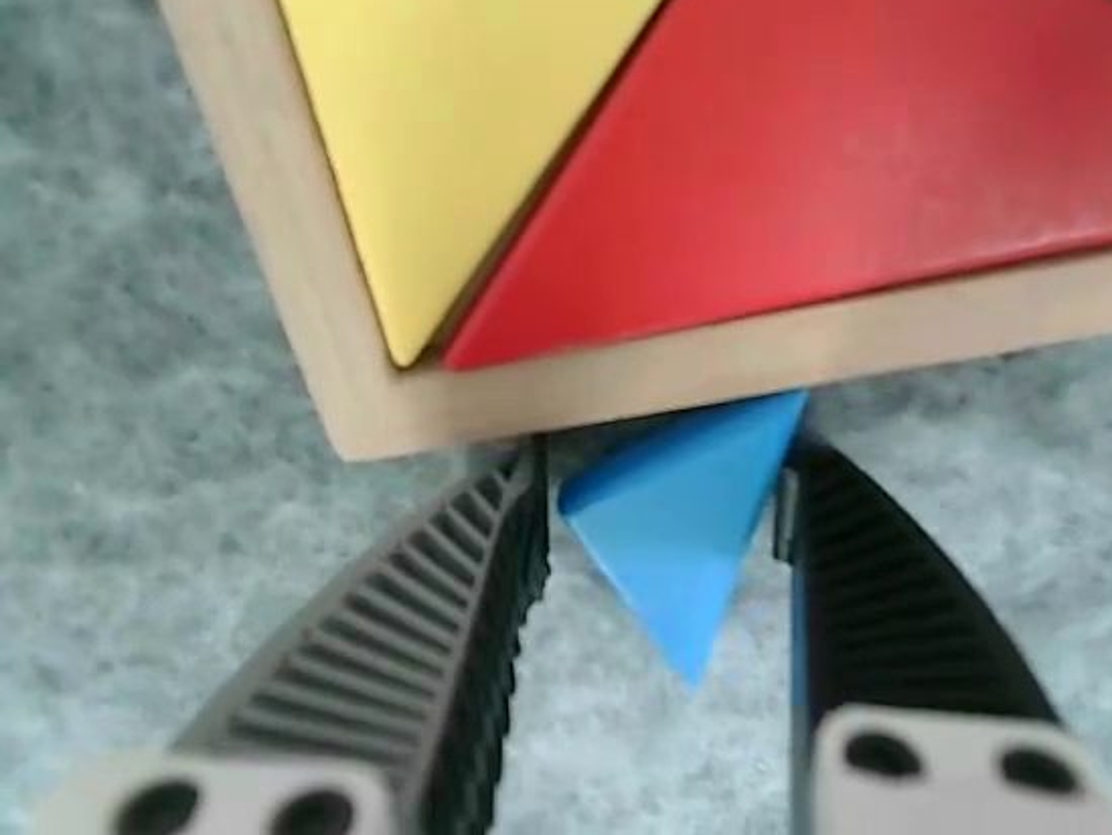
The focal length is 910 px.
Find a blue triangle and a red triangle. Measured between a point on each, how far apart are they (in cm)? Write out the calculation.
Blue triangle: pixel (663, 511), depth ~ 11.6 cm
Red triangle: pixel (880, 94), depth ~ 9.5 cm
Difference in the image plane ~ 5.2 cm
Depth difference = 11.6 - 9.5 = 2.1 cm
Total distance = sqrt(difference in the image plane**2 + depth difference**2) = sqrt(5.2**2 + 2.1**2) = 5.6 cm
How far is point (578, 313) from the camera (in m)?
0.105
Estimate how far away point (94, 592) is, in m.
0.134
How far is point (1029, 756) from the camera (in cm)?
7.4
